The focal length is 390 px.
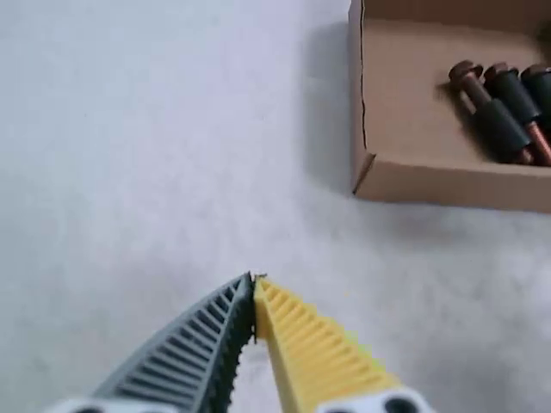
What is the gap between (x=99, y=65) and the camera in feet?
0.832

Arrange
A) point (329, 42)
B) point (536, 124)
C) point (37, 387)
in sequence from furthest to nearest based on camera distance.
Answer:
1. point (329, 42)
2. point (536, 124)
3. point (37, 387)

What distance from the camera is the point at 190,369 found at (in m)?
0.088

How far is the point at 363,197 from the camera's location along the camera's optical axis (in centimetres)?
21.2

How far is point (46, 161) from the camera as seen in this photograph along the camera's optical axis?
0.722 ft

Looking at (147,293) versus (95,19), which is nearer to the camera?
(147,293)

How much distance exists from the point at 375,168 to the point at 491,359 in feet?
0.338

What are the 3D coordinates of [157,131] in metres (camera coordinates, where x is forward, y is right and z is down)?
(0.232, -0.071, -0.045)

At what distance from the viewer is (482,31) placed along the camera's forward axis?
275mm

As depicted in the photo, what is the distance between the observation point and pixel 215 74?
0.254 metres

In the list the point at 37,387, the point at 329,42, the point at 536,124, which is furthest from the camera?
the point at 329,42

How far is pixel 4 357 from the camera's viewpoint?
175 millimetres

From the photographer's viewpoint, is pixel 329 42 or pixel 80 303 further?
pixel 329 42

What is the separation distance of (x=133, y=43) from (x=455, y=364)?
0.882 ft

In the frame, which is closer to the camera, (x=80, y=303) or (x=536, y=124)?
(x=80, y=303)

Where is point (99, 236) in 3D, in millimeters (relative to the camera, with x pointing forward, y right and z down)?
(202, -92, 15)

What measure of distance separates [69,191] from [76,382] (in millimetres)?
98

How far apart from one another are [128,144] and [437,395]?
0.206 m

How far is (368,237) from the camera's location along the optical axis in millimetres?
205

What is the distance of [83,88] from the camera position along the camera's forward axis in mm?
245

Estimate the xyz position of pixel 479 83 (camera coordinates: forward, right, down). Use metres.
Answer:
(0.237, 0.123, -0.075)

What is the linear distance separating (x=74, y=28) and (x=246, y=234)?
19.5 centimetres

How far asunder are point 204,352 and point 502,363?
0.153 meters
